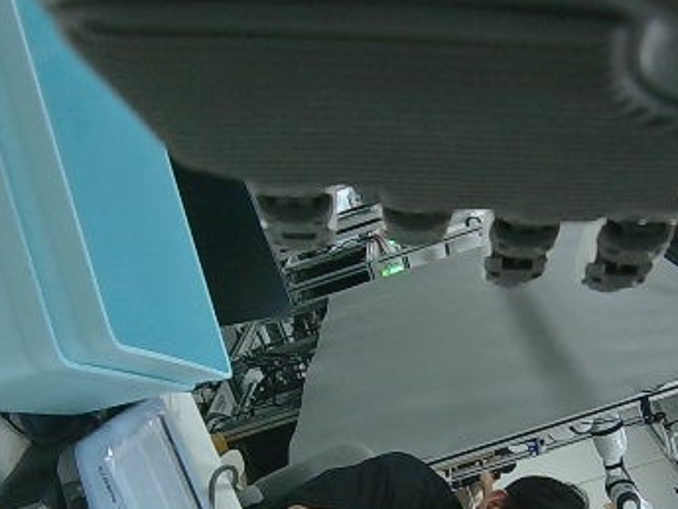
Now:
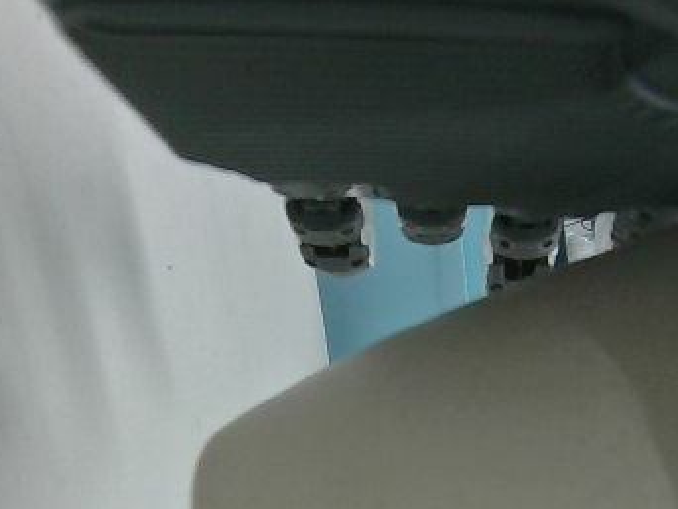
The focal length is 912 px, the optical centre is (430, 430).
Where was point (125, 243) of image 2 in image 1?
out of view
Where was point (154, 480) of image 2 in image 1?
out of view
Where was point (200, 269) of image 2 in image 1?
out of view
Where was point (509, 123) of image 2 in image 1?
on the gripper
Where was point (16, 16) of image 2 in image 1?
out of view
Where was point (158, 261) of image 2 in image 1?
out of view
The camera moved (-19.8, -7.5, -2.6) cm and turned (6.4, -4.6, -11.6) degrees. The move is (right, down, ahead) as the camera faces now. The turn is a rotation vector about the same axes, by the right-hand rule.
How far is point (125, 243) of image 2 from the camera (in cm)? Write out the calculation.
In image 1: out of view, so can't triangulate
Depth by eye ≈ 28.9 cm
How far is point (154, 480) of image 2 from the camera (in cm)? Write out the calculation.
In image 1: out of view, so can't triangulate
Depth by eye ≈ 29.1 cm
